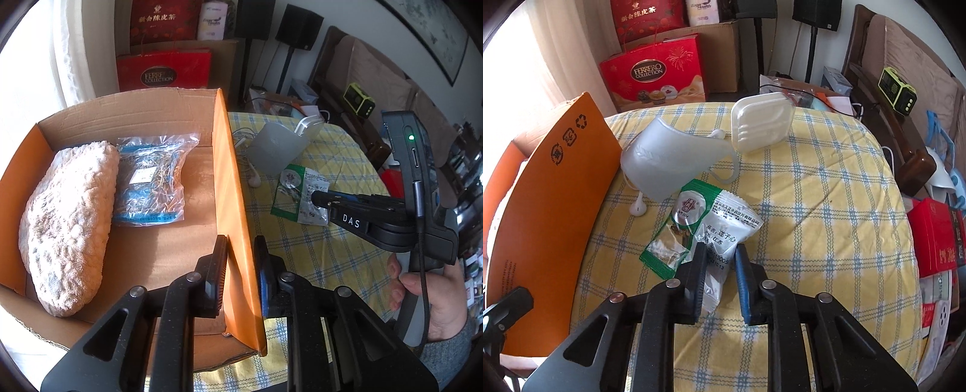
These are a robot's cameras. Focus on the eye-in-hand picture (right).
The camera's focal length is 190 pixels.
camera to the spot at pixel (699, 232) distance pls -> Looks like 13.4 cm.
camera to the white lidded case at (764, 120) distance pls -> Looks like 14.9 cm.
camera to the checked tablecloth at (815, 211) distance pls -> Looks like 14.4 cm.
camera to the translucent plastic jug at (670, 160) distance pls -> Looks like 12.4 cm.
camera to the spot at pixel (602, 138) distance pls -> Looks like 14.7 cm.
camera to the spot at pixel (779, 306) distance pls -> Looks like 6.3 cm.
